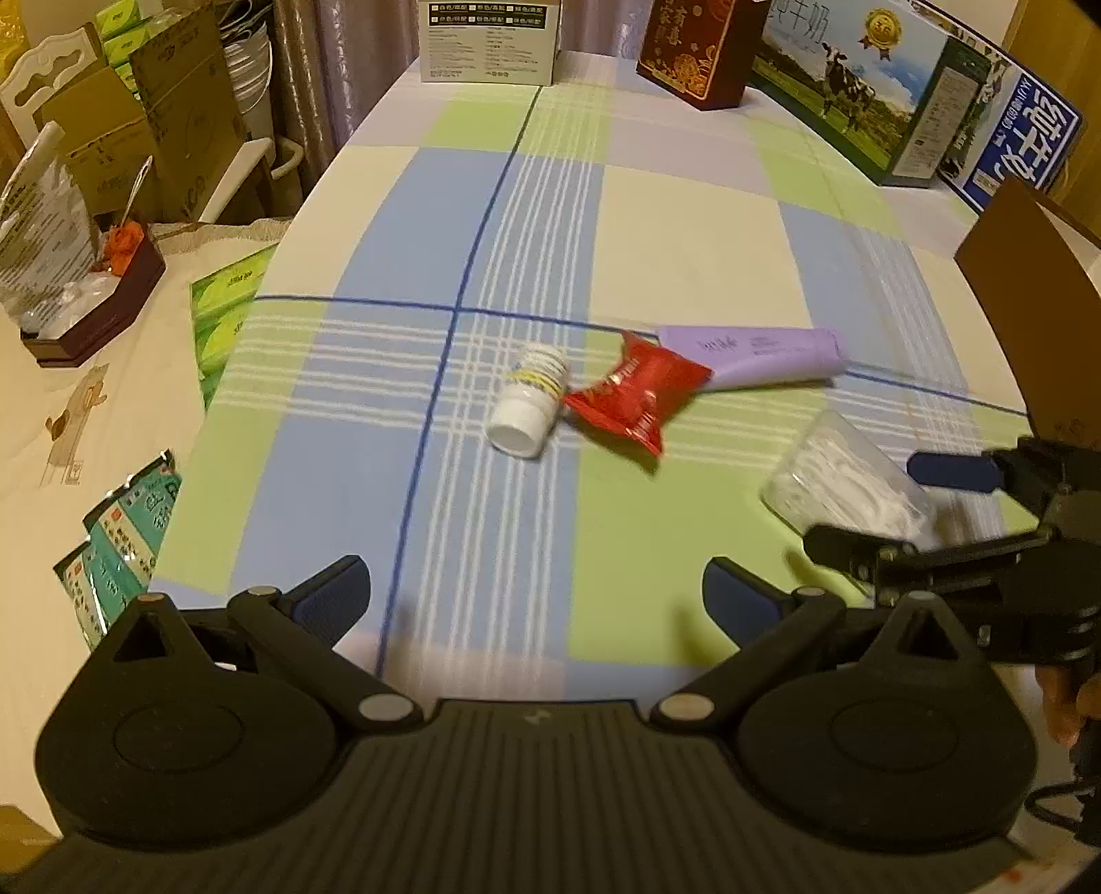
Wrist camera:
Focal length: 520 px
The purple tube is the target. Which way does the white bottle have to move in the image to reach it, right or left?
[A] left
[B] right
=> B
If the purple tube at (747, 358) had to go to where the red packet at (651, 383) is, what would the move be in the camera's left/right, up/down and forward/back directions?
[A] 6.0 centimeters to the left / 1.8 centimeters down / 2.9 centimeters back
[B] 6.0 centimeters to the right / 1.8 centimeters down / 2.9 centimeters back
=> A
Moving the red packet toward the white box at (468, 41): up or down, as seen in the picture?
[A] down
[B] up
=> B
